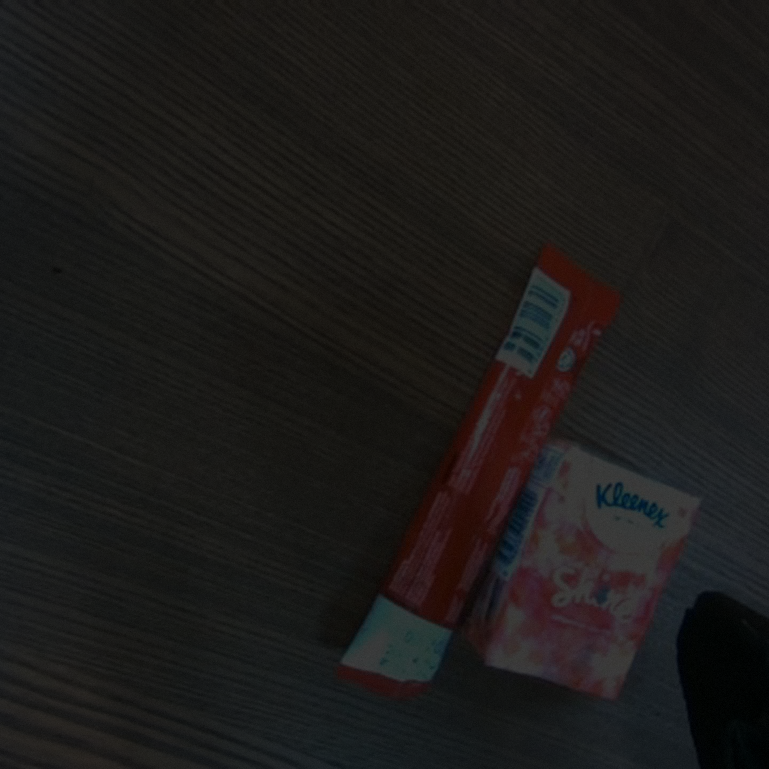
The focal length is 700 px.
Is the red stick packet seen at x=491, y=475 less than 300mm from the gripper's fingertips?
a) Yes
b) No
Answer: a
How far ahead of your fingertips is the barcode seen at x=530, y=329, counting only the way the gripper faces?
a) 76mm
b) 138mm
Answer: b
